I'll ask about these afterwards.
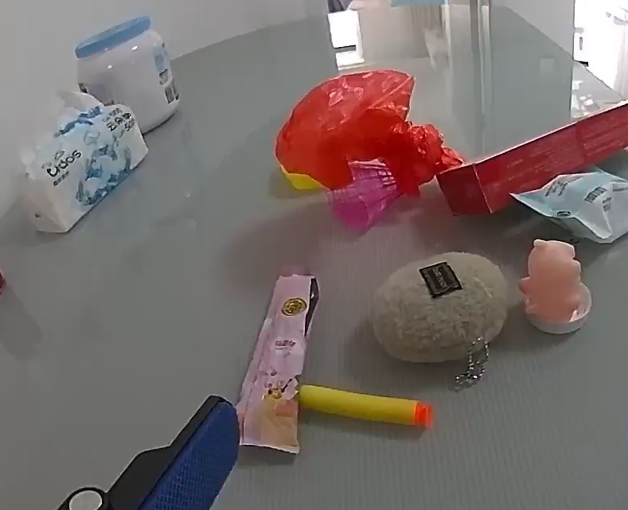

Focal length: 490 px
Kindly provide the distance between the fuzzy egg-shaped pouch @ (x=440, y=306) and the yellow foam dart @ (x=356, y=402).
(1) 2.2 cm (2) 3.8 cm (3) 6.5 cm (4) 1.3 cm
3

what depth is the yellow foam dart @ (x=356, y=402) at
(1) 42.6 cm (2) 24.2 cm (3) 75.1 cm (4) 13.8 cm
2

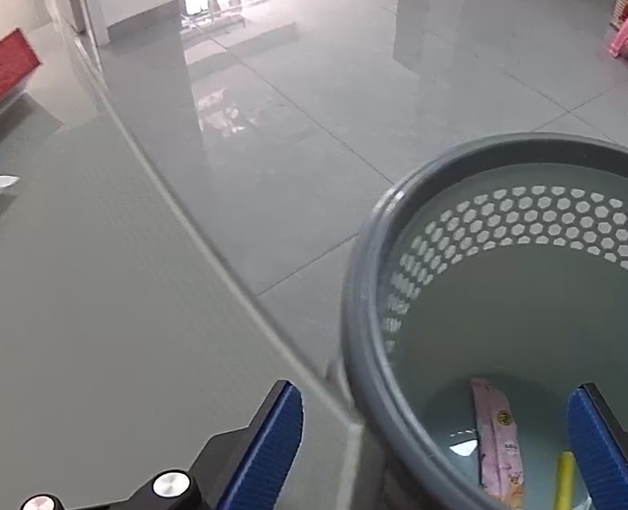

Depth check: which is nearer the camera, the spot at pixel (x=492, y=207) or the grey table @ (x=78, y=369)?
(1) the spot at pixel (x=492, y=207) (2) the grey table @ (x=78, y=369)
2

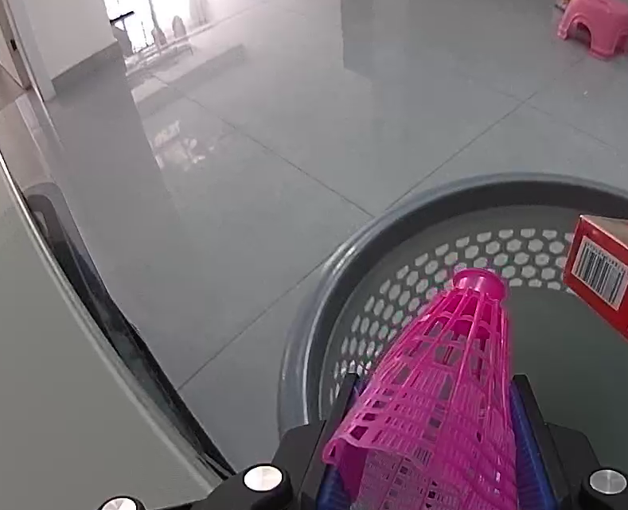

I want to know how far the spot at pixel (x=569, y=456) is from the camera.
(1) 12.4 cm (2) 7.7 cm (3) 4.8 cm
2

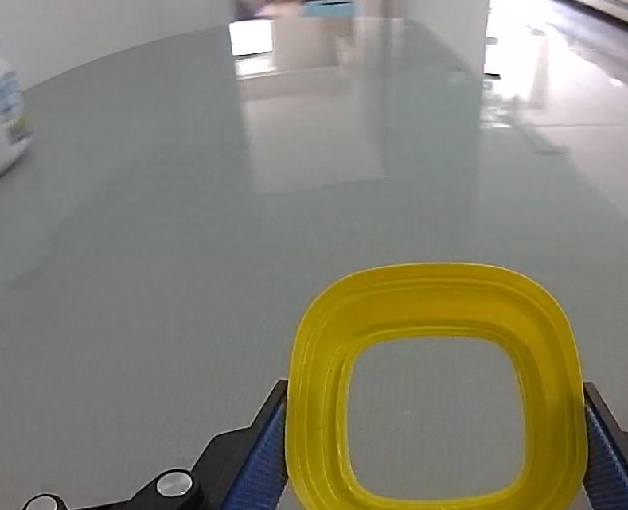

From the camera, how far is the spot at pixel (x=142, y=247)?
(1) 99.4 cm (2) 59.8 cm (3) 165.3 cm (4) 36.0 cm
4

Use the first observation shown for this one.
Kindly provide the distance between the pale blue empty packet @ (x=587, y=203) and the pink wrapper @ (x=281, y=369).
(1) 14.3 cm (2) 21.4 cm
2

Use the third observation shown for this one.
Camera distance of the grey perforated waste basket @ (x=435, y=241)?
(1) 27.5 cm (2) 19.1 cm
1

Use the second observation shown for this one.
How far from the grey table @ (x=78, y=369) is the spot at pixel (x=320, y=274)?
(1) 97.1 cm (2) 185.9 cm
1

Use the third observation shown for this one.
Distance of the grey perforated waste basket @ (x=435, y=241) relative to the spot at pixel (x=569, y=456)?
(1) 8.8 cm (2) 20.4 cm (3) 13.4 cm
2

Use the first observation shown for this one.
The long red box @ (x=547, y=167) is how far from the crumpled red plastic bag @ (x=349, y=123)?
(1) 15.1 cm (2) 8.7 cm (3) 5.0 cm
1

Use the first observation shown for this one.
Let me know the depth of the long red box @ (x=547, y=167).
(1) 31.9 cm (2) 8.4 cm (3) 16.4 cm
1

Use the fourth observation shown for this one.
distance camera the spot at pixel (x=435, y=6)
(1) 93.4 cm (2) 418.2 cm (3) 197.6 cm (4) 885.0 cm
3

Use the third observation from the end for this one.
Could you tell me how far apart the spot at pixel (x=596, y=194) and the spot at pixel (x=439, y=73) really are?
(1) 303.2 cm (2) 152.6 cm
2

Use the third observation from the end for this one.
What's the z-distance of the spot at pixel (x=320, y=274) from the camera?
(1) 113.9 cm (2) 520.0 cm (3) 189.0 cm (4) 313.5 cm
1

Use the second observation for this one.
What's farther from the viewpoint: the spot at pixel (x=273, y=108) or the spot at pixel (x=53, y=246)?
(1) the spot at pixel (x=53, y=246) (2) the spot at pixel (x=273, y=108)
2

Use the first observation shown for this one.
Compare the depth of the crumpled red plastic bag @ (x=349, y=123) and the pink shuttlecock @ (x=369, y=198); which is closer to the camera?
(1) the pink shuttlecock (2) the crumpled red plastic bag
2

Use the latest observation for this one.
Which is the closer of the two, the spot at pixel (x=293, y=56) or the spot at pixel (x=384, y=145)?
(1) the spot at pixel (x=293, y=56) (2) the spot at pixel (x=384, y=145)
2

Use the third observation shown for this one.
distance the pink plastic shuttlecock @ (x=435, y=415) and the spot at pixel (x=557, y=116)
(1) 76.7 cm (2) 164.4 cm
2

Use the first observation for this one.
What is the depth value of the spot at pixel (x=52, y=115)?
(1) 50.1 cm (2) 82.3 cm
1

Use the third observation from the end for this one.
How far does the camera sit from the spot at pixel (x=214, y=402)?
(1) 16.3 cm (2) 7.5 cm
1

